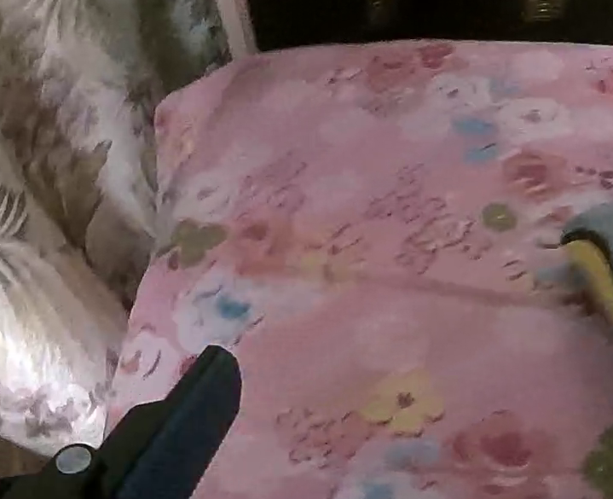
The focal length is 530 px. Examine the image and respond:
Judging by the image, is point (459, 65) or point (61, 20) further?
point (61, 20)

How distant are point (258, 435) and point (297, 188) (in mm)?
108

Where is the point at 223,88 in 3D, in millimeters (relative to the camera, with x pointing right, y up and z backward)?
(-53, 95, -306)

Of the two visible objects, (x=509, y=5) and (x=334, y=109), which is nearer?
(x=334, y=109)

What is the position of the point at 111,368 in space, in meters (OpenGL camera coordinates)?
(-0.119, -0.070, -0.295)

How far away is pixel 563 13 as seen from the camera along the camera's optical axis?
1.238 ft

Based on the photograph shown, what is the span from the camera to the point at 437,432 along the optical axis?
15.4 cm

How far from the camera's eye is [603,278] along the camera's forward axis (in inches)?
5.85

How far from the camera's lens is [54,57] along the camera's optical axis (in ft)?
1.028

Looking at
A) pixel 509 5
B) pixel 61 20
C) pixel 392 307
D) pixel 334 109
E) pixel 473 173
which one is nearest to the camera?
pixel 392 307

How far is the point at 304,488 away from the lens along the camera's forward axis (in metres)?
0.153

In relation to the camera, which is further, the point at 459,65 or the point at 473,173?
the point at 459,65

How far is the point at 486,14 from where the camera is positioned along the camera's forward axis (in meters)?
0.402

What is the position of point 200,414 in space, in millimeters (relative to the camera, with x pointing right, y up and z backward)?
(-22, -32, -100)

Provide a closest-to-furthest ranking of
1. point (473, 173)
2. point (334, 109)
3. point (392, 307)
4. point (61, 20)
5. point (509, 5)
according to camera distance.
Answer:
point (392, 307)
point (473, 173)
point (334, 109)
point (61, 20)
point (509, 5)

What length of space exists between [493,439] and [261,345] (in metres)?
0.086

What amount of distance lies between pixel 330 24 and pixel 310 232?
278 mm

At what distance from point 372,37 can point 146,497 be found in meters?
0.428

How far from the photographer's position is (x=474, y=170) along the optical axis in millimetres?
214

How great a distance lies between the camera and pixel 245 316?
0.196 metres

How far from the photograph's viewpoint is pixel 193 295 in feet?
0.682

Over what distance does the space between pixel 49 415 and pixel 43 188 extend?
150 mm

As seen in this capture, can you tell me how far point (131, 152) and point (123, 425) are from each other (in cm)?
34.4
